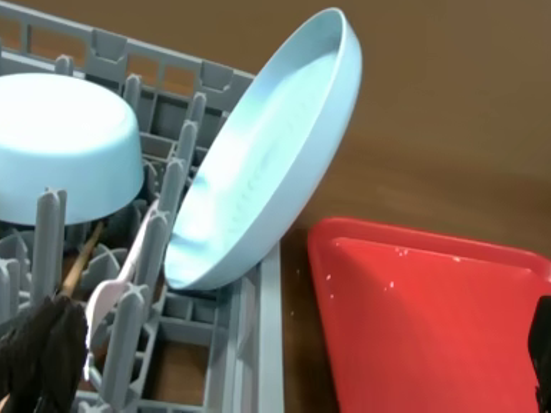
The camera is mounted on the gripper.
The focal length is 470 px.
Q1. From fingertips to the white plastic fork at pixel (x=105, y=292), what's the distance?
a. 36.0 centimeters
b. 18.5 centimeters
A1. b.

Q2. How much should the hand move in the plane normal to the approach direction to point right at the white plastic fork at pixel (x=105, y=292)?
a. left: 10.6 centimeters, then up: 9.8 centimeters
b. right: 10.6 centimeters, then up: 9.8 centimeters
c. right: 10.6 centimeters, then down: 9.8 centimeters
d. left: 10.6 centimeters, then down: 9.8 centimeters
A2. d.

